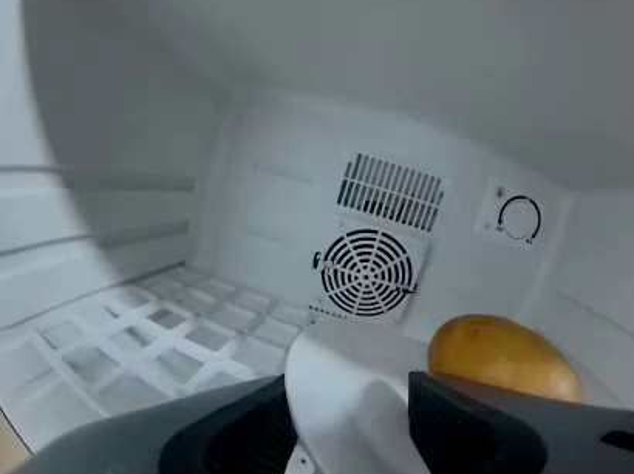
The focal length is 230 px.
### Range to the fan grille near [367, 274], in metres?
Roughly 0.183 m.

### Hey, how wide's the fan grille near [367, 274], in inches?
Roughly 2.9 in.

